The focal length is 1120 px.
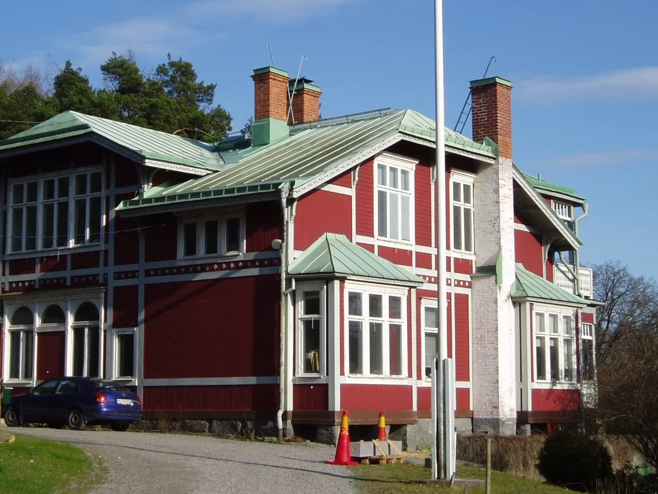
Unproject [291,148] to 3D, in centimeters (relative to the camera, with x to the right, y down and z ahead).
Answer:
(-100, -266, 3025)

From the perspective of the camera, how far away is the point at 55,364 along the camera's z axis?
2976 centimetres

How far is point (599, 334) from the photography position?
175 feet

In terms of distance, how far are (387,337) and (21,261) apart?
434 inches

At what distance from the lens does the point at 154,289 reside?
27839 mm

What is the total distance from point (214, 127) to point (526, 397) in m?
32.2

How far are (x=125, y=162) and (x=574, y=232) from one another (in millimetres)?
16413

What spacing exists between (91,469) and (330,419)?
26.9 ft

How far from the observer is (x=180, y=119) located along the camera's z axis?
57.2 m

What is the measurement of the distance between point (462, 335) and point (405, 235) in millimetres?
3262

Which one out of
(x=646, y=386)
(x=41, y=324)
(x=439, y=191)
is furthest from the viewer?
(x=41, y=324)

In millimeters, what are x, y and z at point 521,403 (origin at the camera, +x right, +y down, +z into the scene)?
(5195, 4235, 30562)

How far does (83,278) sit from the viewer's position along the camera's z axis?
29.3 meters

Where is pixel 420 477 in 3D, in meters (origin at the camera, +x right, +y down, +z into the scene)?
(1.52, 3.83, 18.80)

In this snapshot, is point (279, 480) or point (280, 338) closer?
point (279, 480)

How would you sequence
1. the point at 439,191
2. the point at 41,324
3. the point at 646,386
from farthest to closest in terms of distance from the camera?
the point at 41,324 > the point at 646,386 > the point at 439,191

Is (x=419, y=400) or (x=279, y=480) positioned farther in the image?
(x=419, y=400)

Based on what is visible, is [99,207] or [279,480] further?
[99,207]

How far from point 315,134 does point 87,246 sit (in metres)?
6.96

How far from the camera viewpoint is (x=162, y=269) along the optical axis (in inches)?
1089

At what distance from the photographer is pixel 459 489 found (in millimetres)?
17300

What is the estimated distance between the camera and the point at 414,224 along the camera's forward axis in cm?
2917

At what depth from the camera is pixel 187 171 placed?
28.3m
